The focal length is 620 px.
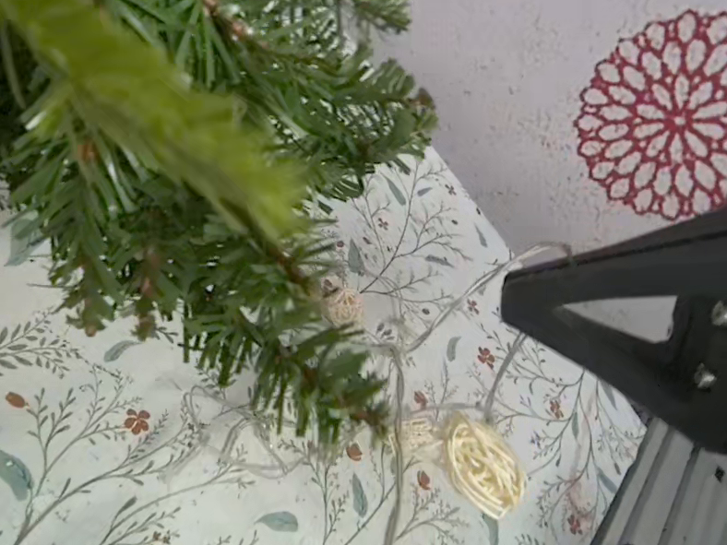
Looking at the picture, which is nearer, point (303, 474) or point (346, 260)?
point (303, 474)

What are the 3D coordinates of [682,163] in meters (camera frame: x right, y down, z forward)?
(0.287, -0.095, 0.630)

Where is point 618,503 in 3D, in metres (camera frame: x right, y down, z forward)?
(0.199, 0.175, 0.538)

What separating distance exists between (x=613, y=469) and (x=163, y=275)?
50.7 centimetres

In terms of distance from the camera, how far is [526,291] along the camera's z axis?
213mm

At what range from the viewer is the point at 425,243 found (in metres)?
0.55

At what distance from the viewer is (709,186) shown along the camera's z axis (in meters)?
0.62

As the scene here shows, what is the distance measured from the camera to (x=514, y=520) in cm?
44.9

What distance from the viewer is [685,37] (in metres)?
0.60

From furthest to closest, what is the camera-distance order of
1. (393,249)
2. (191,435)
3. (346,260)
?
(393,249)
(346,260)
(191,435)

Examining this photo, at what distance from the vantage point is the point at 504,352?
0.54 meters

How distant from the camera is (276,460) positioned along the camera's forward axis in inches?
14.01

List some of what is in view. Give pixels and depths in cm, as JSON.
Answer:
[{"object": "cream ball", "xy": [482, 467], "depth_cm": 45.5}]

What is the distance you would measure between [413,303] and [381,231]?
0.06 meters

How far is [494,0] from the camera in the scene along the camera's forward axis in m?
0.68

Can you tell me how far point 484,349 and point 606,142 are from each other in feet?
0.87

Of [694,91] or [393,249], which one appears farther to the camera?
[694,91]

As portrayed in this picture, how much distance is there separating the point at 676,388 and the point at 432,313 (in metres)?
0.30
